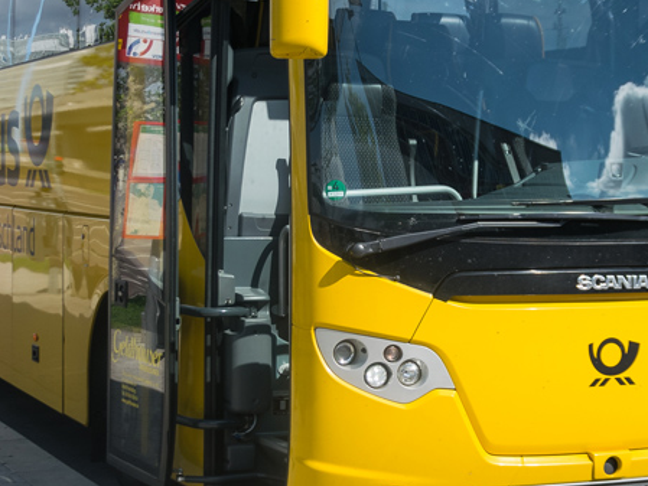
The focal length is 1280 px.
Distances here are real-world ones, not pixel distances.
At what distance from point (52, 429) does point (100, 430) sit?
6.92 ft

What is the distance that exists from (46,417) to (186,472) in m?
3.97

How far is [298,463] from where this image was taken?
515 centimetres

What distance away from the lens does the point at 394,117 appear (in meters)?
5.14

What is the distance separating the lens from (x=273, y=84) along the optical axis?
20.3ft

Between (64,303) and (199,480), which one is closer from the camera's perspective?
(199,480)

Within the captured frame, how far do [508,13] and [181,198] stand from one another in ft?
5.78

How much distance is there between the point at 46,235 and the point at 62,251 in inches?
14.8

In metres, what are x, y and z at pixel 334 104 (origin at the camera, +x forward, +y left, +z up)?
(5.11, -0.04, 0.56)

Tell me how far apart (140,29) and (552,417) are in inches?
101

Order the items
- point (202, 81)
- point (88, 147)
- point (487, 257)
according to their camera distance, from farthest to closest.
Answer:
1. point (88, 147)
2. point (202, 81)
3. point (487, 257)

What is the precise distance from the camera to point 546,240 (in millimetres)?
5127

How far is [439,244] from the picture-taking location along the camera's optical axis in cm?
502

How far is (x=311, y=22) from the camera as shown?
4661mm

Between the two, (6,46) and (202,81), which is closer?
(202,81)

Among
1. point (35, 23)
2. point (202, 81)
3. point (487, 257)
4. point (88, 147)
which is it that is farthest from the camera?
point (35, 23)

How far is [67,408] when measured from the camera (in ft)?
25.3

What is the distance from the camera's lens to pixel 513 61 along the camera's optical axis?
17.3ft

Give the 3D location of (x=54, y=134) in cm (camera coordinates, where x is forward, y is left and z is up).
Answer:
(782, 168, 67)

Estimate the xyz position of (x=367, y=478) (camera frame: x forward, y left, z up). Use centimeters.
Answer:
(506, -16, -92)

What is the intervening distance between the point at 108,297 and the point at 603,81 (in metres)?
2.88

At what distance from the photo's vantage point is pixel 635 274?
17.2 ft
